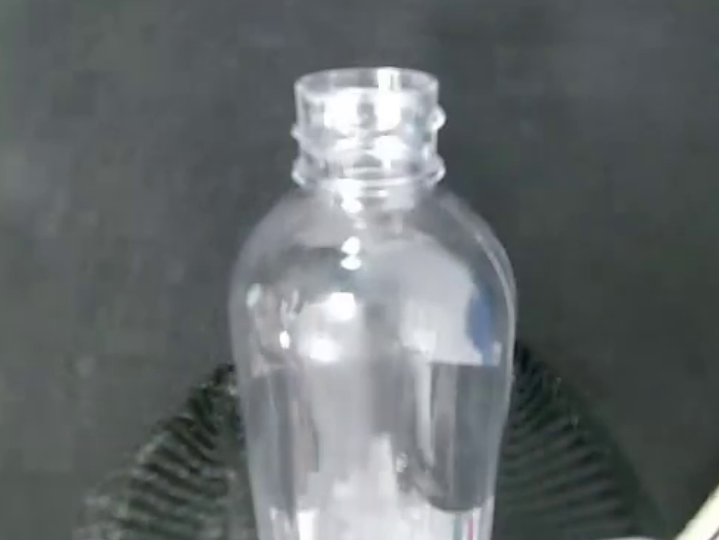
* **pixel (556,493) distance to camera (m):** 0.091
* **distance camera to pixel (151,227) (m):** 0.128
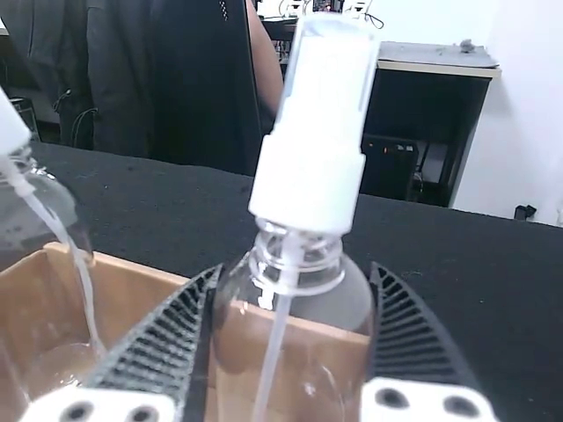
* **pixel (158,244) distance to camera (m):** 0.249
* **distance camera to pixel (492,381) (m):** 0.181
